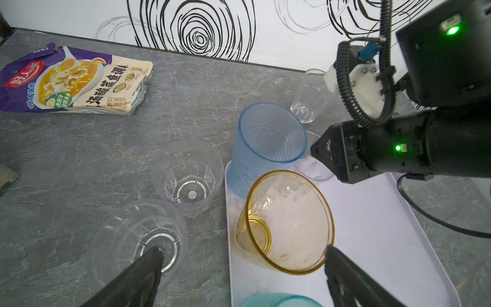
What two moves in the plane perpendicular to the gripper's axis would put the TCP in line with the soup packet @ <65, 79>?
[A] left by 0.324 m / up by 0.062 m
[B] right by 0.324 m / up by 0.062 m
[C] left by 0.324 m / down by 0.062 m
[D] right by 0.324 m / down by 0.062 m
[A]
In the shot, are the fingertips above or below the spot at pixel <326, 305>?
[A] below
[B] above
[B]
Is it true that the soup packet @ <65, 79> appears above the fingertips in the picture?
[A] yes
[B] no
[A]
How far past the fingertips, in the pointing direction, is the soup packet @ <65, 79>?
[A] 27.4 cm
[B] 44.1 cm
[A]
